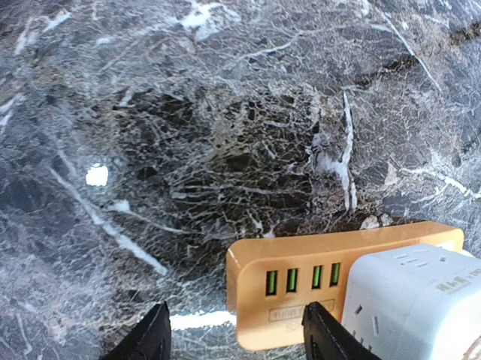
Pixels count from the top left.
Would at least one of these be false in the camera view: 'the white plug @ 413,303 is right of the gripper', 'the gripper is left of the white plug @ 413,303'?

no

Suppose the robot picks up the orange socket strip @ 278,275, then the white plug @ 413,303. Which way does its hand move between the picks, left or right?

right

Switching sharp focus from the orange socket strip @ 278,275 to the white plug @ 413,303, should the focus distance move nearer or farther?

nearer

